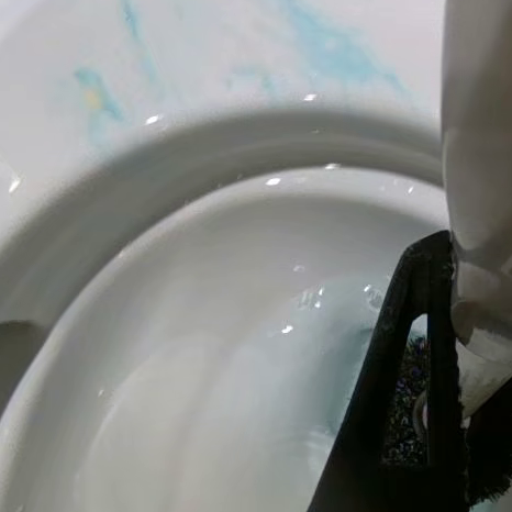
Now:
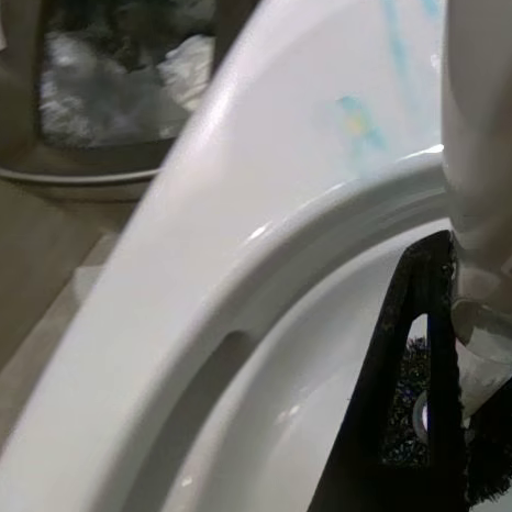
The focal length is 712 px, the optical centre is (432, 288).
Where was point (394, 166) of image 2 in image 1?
[134, 136]
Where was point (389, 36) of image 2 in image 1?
[122, 3]
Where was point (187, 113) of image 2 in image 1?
hidden
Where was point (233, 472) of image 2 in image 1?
[44, 465]
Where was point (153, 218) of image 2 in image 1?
out of view
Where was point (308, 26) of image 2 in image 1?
out of view
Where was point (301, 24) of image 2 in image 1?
out of view
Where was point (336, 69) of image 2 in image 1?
[70, 41]
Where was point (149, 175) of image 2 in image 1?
out of view
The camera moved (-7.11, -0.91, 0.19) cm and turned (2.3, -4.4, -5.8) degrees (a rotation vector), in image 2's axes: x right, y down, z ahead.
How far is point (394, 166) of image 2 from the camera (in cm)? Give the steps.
Match in image 1: (134, 136)
Lens distortion: small
Corrected for the turn = (134, 136) rotated by (-2.3, 4.4, 5.8) degrees = (213, 144)
Parallax in x = 213 - 394 = -181 px
Pixels from centre = 213 - 432 = -219 px
Depth = (focal length * move right - pixels from centre * move ahead) / parallax = (712 * (-7.11) - (-219) * 0.19) / (-181) = (-5062.32 - (-41.61)) / (-181) = -5020.71 / (-181) = 27.7 cm
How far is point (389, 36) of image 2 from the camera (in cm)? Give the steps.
Match in image 1: (122, 3)
Lens distortion: small
Corrected for the turn = (122, 3) rotated by (-2.3, 4.4, 5.8) degrees = (216, 17)
Parallax in x = 216 - 389 = -173 px
Pixels from centre = 216 - 432 = -216 px
Depth = (focal length * move right - pixels from centre * move ahead) / parallax = (712 * (-7.11) - (-216) * 0.19) / (-173) = (-5062.32 - (-41.04)) / (-173) = -5021.28 / (-173) = 29.0 cm
